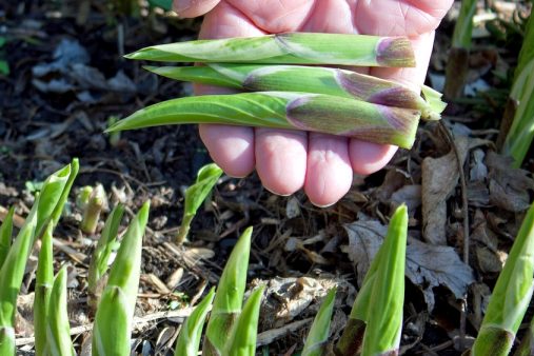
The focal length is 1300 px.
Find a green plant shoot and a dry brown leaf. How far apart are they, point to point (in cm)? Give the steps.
Green plant shoot: at (290, 50), depth ≈ 54.9 cm
Dry brown leaf: at (416, 258), depth ≈ 55.5 cm
Offset across the image ≈ 10.3 cm
Depth offset = 55.5 - 54.9 = 0.6 cm
Distance = √(offset across the image² + depth offset²) = √(10.3² + 0.6²) = 10.3 cm
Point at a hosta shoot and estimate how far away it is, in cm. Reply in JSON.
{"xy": [284, 115], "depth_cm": 52.3}
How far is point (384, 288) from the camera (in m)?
0.422
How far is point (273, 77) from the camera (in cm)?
54.3
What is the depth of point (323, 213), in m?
0.594
